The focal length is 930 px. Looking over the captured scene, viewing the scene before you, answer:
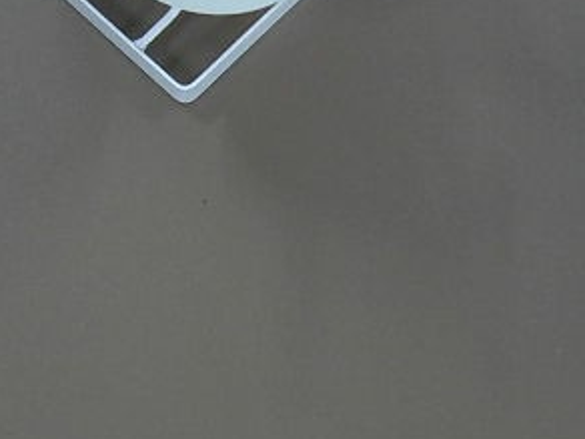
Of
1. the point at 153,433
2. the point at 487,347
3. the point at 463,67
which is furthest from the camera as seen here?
the point at 463,67

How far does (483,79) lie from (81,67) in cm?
16.0

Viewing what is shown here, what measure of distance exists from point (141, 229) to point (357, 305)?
0.085 m

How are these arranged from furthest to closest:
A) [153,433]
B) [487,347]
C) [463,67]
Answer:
[463,67] > [487,347] > [153,433]

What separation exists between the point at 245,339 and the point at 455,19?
15.9 centimetres

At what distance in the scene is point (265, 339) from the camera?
13.53 inches

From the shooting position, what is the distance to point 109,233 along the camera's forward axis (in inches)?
13.67

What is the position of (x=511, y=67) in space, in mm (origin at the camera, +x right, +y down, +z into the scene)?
(91, -63, 383)

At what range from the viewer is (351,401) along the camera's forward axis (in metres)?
0.341

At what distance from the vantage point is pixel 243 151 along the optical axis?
0.361 m

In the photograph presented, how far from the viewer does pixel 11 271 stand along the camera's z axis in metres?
0.340

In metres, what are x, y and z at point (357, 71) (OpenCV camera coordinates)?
(0.026, -0.059, 0.375)

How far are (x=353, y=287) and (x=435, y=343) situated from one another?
38 millimetres

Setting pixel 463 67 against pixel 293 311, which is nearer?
pixel 293 311

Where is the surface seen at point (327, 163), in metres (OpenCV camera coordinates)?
(0.014, -0.022, 0.364)

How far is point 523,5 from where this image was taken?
0.391 meters

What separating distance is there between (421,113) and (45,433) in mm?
187

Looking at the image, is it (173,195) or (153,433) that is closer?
(153,433)

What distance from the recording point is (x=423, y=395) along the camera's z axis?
13.57 inches

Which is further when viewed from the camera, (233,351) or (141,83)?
(141,83)

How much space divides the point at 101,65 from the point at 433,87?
0.131 m

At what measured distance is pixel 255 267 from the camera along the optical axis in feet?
1.148

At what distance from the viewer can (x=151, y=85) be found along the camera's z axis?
36.4 centimetres
